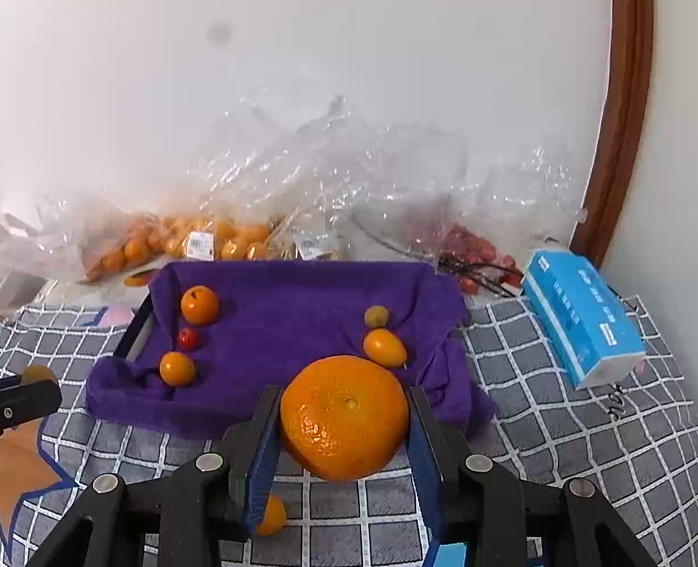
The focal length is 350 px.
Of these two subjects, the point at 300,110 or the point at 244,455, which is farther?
the point at 300,110

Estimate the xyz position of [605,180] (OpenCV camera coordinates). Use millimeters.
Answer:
(438, -186, 474)

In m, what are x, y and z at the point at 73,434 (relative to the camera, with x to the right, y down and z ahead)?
(-0.266, 0.140, 0.241)

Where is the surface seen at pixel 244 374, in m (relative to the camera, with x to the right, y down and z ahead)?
(-0.099, 0.085, 0.317)

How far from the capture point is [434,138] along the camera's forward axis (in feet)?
1.04

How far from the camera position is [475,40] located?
0.39 metres

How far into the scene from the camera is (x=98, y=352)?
0.33 metres

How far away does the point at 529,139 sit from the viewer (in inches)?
18.81

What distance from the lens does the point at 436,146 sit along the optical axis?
1.066ft

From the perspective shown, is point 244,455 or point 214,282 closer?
point 244,455

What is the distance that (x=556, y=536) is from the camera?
0.06m

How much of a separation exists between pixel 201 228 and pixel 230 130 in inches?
5.81

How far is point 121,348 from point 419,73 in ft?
1.65

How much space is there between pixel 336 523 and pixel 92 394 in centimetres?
24.4

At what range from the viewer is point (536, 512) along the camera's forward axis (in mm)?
60

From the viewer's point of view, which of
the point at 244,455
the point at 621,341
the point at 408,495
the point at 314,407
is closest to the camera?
the point at 244,455

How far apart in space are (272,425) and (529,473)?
0.782ft

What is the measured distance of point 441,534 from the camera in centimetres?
6.2

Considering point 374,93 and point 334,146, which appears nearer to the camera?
point 334,146

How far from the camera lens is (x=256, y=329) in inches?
14.34

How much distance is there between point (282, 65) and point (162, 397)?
17.16 inches

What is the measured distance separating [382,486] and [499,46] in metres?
0.56

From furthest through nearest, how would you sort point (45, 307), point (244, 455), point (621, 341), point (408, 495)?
1. point (45, 307)
2. point (621, 341)
3. point (408, 495)
4. point (244, 455)
